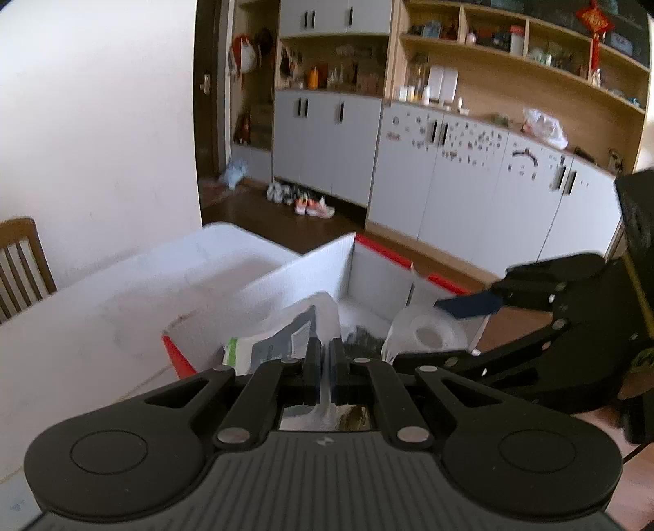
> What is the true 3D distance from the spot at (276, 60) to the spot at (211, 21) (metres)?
1.00 metres
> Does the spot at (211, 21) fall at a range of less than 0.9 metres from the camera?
no
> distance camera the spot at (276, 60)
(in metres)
2.07 metres
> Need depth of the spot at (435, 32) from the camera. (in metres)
1.41 metres
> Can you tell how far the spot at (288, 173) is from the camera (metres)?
2.52 metres
